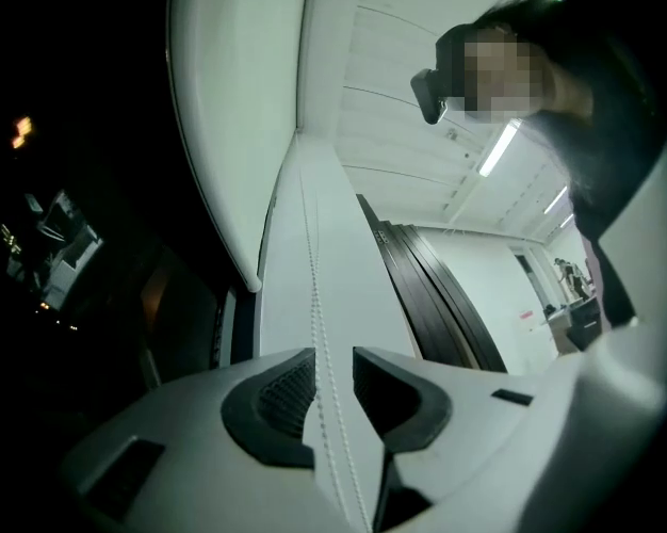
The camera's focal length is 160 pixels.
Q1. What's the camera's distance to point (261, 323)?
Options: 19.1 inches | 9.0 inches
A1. 9.0 inches

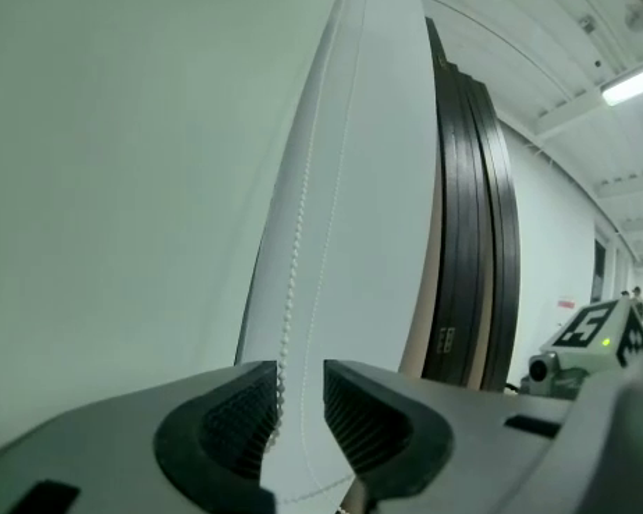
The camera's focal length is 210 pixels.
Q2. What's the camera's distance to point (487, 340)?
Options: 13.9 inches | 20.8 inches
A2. 20.8 inches

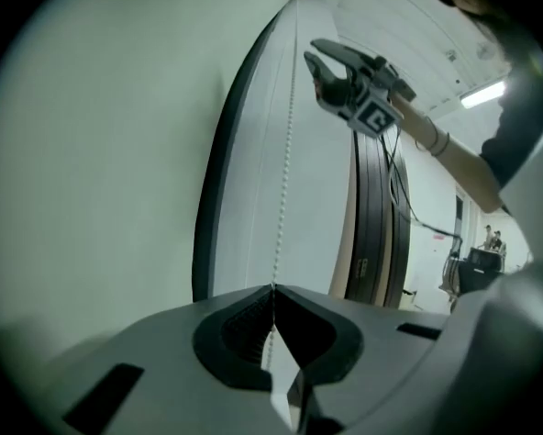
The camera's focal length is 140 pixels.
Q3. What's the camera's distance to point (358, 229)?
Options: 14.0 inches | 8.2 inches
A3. 14.0 inches

